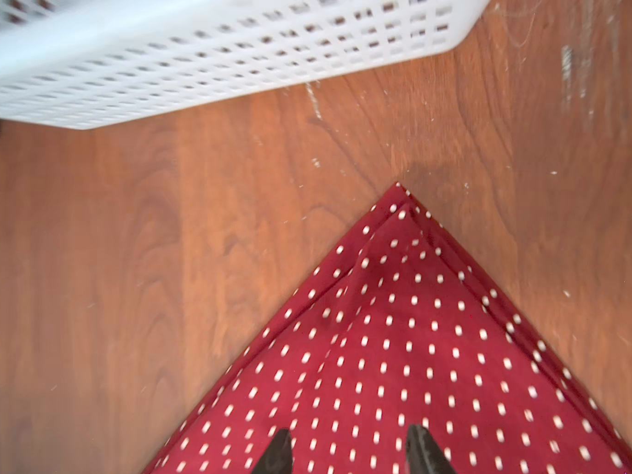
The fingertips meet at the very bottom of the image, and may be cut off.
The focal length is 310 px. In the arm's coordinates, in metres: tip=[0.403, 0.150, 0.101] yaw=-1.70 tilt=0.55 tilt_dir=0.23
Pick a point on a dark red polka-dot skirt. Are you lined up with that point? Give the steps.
Dark red polka-dot skirt: pixel (398, 342)
Spot straight below the gripper: (391, 377)
Offset right in the image ≈ 0.004 m
Offset up in the image ≈ 0.019 m
Image right, in the arm's axes = (cos(yaw), sin(yaw)) = (cos(-1.70), sin(-1.70)) = (-0.129, -0.992)
Image up, in the arm's axes = (-sin(yaw), cos(yaw)) = (0.992, -0.129)
Move = offset right × image right + offset up × image up = 0.004 × (-0.129, -0.992) + 0.019 × (0.992, -0.129) = (0.018, -0.006) m
New position = tip + move = (0.403, 0.150) + (0.018, -0.006) = (0.421, 0.144) m
Distance to move = √(0.018² + (-0.006)²) = 0.019 m
Lined up (within 0.02 m)? 0.019 < 0.02, so yes
